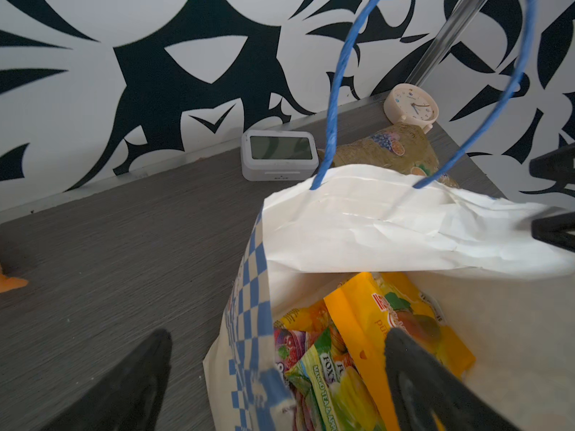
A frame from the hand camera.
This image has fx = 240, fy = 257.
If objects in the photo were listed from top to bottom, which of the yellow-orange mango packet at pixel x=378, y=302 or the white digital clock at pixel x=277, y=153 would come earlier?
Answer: the white digital clock
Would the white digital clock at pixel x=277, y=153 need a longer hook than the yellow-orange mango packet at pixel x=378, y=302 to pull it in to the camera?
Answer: yes
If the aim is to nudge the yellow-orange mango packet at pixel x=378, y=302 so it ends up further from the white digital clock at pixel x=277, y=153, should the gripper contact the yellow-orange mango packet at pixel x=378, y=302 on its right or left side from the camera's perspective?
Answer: left
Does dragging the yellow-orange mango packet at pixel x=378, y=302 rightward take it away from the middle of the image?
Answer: yes
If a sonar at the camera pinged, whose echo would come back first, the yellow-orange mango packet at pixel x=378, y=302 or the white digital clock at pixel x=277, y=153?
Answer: the yellow-orange mango packet
